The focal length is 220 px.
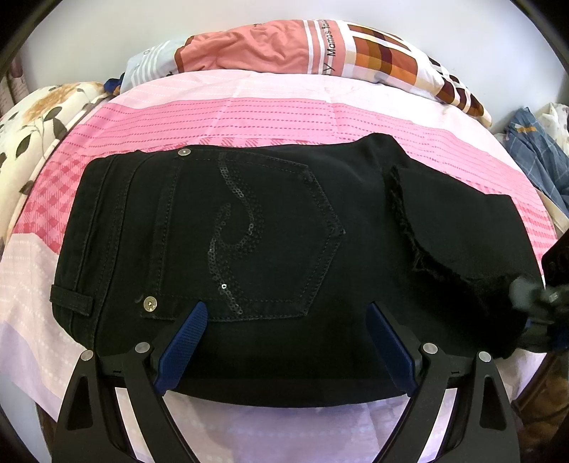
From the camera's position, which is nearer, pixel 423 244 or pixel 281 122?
pixel 423 244

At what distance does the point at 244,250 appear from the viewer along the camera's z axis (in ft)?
0.431

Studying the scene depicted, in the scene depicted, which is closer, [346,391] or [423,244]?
[346,391]

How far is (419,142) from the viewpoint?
10.16 inches

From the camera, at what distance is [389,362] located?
76mm

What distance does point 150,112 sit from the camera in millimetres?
268

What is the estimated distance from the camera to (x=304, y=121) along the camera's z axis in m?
0.252

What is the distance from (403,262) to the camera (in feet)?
0.467

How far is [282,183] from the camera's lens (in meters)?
0.152

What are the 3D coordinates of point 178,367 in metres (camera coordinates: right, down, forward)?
(-0.043, 0.051, 0.070)

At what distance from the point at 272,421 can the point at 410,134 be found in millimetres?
373

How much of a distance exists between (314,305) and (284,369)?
0.136 ft

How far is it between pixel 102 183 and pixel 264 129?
186mm

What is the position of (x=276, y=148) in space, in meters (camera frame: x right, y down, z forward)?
(-0.008, -0.080, 0.179)

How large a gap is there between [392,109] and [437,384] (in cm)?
41.4

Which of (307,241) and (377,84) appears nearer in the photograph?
(307,241)

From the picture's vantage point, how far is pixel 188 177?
13.9 cm
